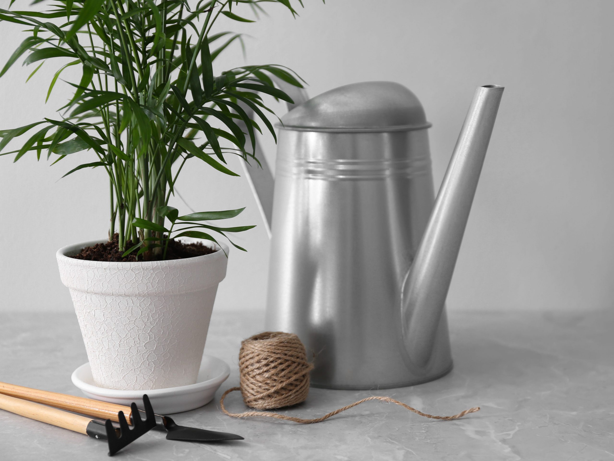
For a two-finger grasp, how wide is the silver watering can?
About 163 millimeters
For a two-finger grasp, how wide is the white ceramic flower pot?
About 105 millimeters
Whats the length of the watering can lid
About 117 millimeters
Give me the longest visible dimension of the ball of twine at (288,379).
About 187 millimeters
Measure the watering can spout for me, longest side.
About 231 millimeters
